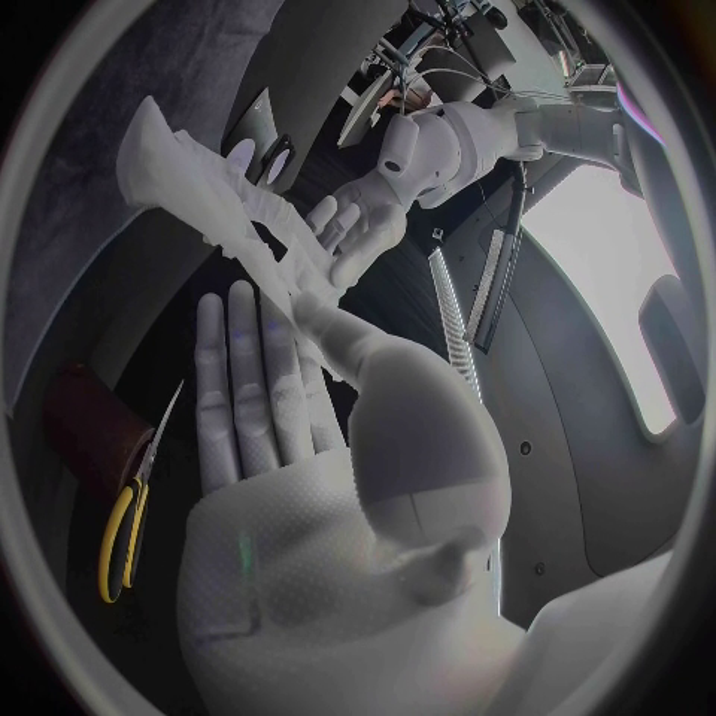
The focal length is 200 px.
relative depth the spot at x=397, y=266 wrt the spot at x=263, y=160	1.49 metres
the spot at x=336, y=155 distance from viewpoint	1.85 metres
the spot at x=397, y=266 to the spot at x=376, y=306 dist	0.65 metres
nearer item, the spot at x=439, y=290 vs the spot at x=376, y=306	the spot at x=376, y=306
the spot at x=422, y=243 z distance from camera	2.48 metres
